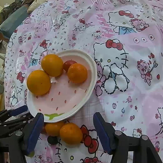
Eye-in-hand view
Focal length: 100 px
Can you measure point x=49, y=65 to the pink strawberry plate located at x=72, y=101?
about 10.4 centimeters
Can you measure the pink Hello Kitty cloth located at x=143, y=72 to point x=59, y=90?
about 19.5 centimeters
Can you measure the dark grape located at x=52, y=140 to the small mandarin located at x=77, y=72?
about 15.5 centimeters
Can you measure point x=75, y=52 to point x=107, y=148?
about 23.1 centimeters
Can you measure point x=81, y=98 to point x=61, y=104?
about 5.6 centimeters
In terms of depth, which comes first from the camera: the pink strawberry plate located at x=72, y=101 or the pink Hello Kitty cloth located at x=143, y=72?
the pink Hello Kitty cloth
